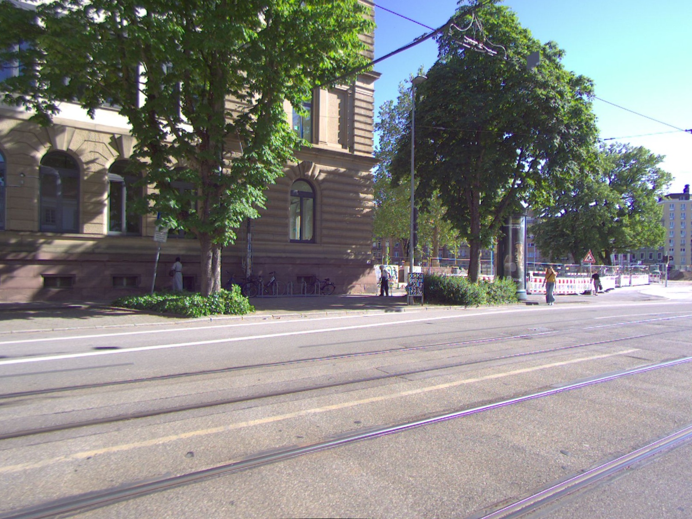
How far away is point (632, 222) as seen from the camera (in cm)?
6319

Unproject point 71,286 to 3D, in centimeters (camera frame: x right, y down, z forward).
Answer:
(-1018, 94, 1542)

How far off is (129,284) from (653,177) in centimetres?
7525

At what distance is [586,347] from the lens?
802 centimetres

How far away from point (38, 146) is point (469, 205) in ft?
57.1

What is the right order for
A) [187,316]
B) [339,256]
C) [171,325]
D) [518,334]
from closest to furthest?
[518,334] < [171,325] < [187,316] < [339,256]

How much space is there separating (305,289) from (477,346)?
499 inches

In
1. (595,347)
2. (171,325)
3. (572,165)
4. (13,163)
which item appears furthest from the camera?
(572,165)

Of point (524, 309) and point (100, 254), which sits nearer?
point (524, 309)

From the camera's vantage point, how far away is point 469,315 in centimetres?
1309

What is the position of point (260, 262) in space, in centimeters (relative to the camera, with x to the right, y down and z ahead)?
(-392, 13, 1932)

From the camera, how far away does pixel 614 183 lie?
217 ft

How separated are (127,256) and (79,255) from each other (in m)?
1.62

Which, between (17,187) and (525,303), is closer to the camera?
(17,187)

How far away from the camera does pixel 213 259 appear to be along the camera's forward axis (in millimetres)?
12873

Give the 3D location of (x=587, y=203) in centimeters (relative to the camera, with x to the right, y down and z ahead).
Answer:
(3457, -762, 6231)

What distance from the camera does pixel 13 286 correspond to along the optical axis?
14.5 meters

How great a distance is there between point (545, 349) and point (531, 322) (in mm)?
4206

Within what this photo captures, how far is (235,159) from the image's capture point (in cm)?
1190

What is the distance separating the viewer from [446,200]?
1995 centimetres

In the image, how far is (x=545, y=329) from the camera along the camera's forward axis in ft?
33.3

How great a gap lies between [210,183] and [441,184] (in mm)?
10748

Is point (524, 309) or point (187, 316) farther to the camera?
point (524, 309)
